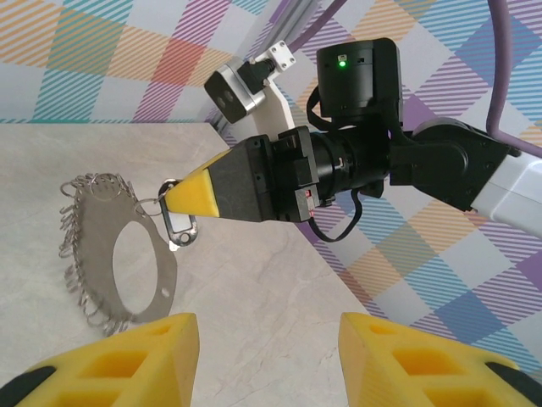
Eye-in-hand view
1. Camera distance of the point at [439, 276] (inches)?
The estimated depth of the point at [439, 276] from the camera is 26 in.
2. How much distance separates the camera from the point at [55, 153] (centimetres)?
The point at [55, 153] is at a depth of 46 cm.
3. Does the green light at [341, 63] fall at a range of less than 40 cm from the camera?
yes
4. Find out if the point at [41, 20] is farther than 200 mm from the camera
yes
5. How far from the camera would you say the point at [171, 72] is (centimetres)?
Looking through the camera, the point at [171, 72] is about 61 cm away.
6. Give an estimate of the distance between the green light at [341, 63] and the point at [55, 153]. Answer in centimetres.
The green light at [341, 63] and the point at [55, 153] sit about 41 cm from each other.
